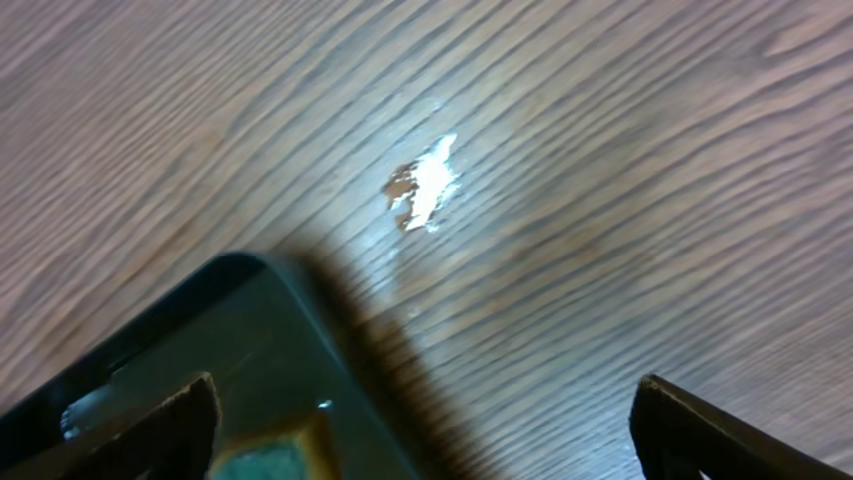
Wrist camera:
- How far up or down in the gripper frame must the TCP shift to be aligned with the sponge at (288, 452)? Round it.
- down 4 inches
- Is the sponge at (288, 452) on the left or right of the gripper as seen in the photo?
- left
- Is the sponge at (288, 452) beyond where the jaws end up after a 1 inch advance along their pointing direction?
- yes
